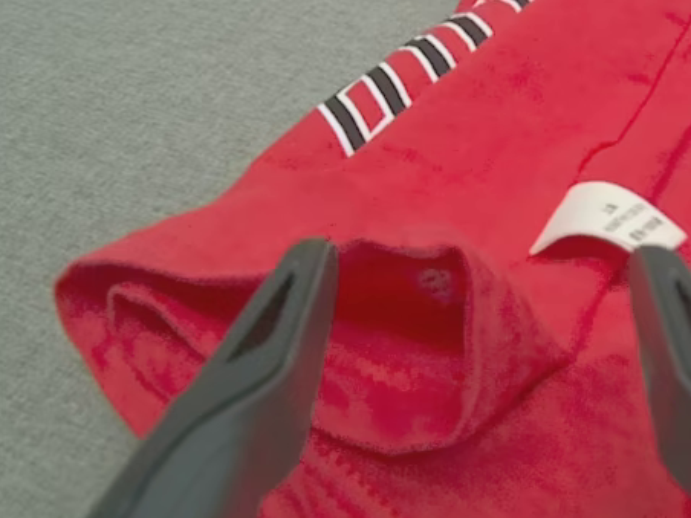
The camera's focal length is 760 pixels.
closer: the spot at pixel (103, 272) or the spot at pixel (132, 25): the spot at pixel (103, 272)
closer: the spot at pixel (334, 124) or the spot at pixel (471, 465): the spot at pixel (471, 465)
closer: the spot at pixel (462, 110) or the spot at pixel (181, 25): the spot at pixel (462, 110)
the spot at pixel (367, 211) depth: 167 millimetres
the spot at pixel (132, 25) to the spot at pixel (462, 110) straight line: 154 millimetres
